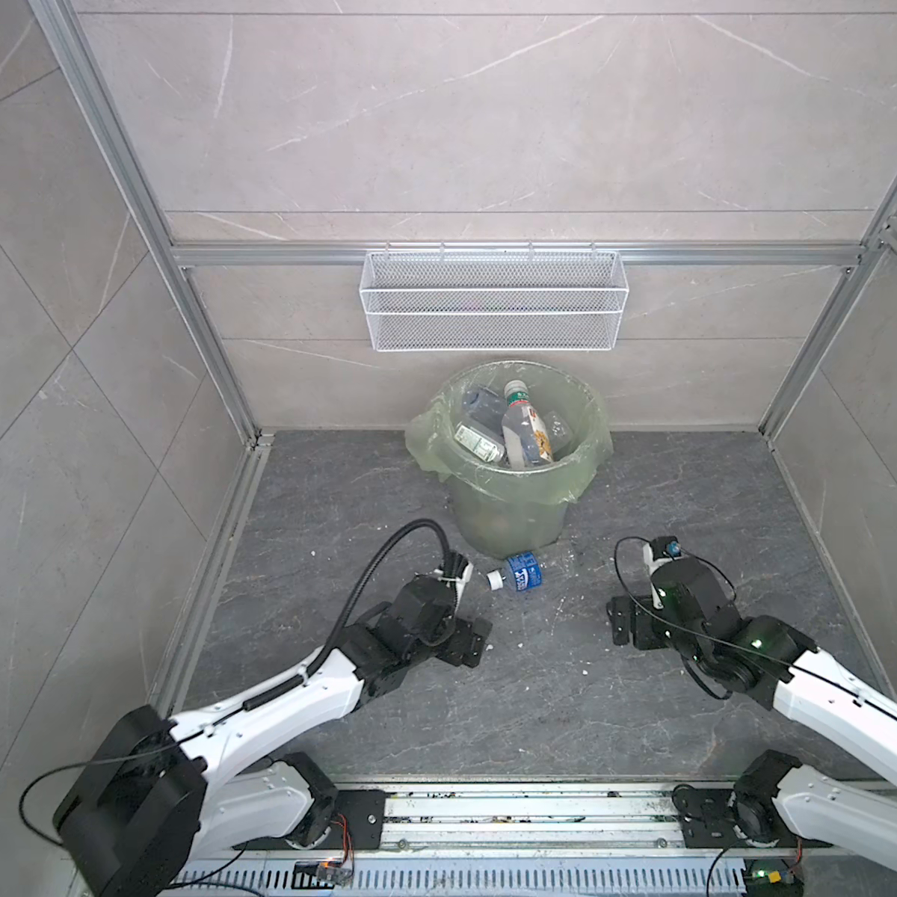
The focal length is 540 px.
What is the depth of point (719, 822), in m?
0.746
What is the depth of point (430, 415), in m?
0.868
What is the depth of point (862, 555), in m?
0.989
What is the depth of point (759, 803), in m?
0.658
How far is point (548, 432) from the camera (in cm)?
91.5
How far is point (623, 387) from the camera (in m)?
1.179
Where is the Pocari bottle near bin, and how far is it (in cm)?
(525, 572), 93.8 cm
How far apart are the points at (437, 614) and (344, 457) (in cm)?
61.8
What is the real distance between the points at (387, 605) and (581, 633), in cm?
40.7
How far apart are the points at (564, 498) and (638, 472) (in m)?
0.348
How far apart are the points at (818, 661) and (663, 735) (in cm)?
36.5
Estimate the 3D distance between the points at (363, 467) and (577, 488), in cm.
50.1
